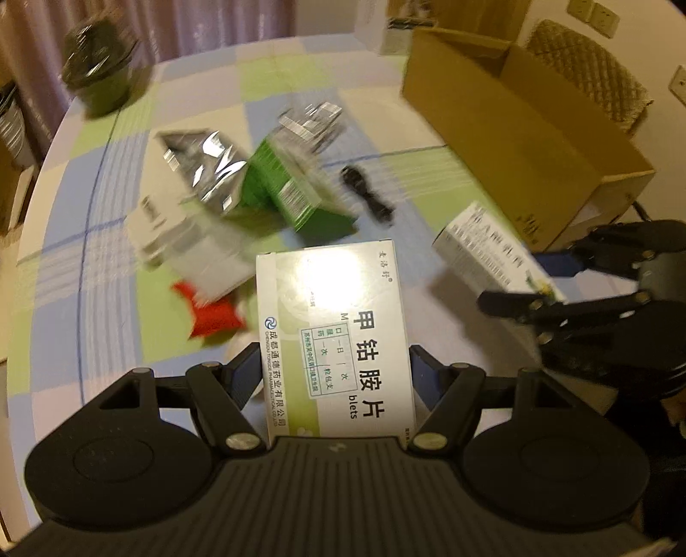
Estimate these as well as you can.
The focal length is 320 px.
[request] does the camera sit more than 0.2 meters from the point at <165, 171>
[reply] Yep
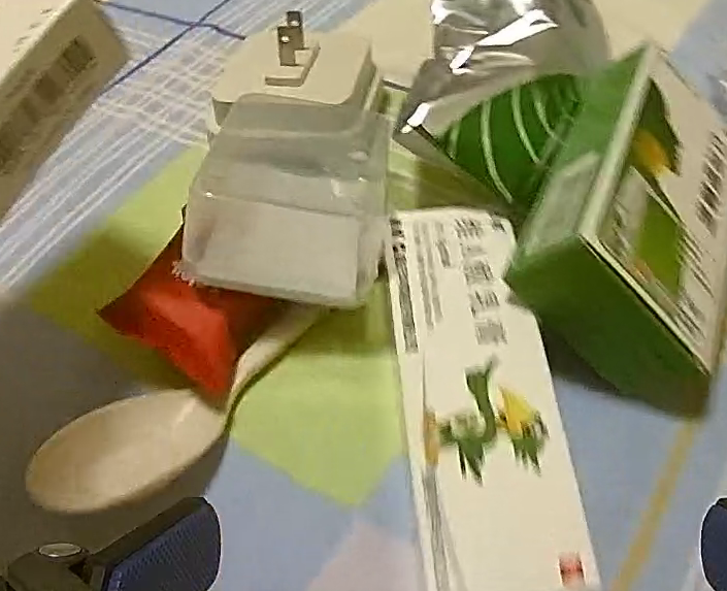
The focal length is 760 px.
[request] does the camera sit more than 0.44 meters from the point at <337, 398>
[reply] Nope
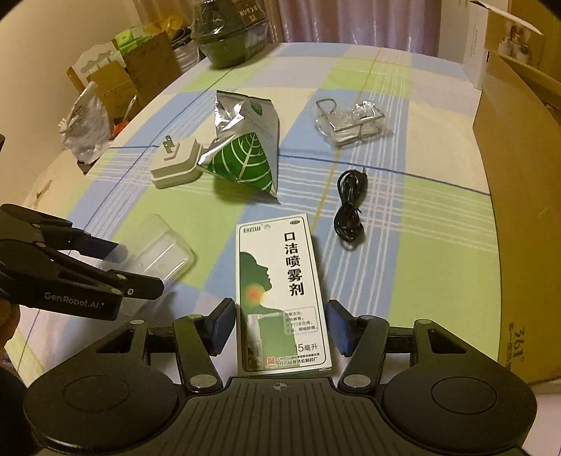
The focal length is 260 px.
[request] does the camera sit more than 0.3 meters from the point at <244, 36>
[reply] Yep
